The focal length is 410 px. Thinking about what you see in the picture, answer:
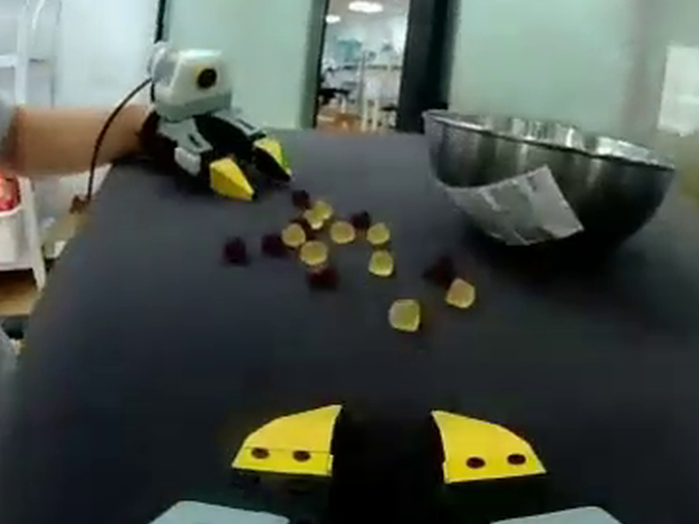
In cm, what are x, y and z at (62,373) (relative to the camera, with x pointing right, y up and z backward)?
(-11.1, -4.6, -12.4)

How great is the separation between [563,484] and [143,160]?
494mm

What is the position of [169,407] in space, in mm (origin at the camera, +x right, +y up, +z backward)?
(-62, -51, -124)

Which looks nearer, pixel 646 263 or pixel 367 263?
pixel 367 263

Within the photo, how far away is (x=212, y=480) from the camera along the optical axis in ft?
0.328

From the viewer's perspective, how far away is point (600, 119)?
22.67 inches

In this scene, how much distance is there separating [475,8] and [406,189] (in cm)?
68.9

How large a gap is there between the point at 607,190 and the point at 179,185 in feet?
1.147

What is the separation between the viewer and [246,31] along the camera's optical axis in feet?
5.236

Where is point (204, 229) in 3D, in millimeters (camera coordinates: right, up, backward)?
(-101, 21, -269)

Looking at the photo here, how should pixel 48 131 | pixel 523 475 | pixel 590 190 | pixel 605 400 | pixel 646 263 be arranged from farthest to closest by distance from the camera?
1. pixel 48 131
2. pixel 646 263
3. pixel 590 190
4. pixel 605 400
5. pixel 523 475

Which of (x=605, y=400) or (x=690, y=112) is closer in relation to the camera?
(x=605, y=400)

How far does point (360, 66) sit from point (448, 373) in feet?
8.287

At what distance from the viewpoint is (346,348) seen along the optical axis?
0.550ft

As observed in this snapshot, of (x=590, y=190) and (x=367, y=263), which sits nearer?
(x=590, y=190)

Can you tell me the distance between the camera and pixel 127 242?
234 millimetres

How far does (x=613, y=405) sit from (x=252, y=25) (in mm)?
1926

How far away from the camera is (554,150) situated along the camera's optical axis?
0.192 m

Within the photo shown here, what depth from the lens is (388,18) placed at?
7.139 ft

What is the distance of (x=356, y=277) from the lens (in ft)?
0.742

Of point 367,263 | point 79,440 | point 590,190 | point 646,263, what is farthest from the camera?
point 646,263

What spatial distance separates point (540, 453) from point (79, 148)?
1.636 feet

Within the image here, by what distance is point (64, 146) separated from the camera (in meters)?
0.369
